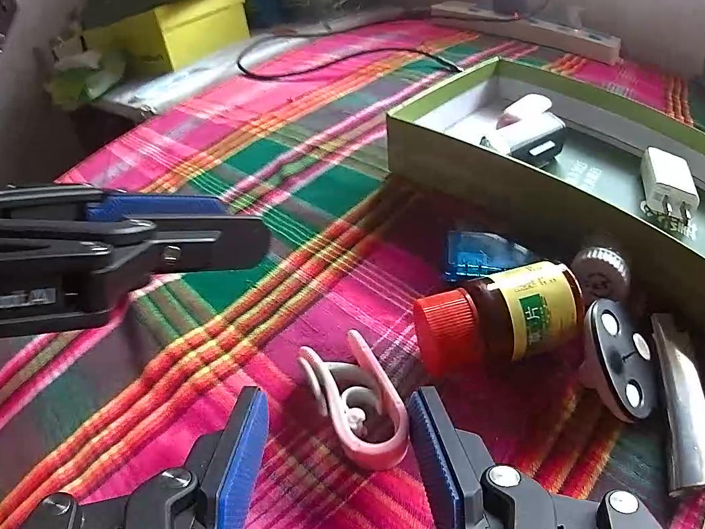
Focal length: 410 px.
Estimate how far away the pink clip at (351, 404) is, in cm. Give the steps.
Physical size: about 2.2 cm
Opposite edges: (329, 417), (391, 381)
Size in the image = sqrt((391 - 329)^2 + (417 - 381)^2) = 72 px
Distance from the camera = focal length * physical size / size in the image = 410 * 2.2 / 72 = 12.5 cm
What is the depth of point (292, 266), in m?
0.188
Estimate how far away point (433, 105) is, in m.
0.225
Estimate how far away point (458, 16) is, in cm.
44.0
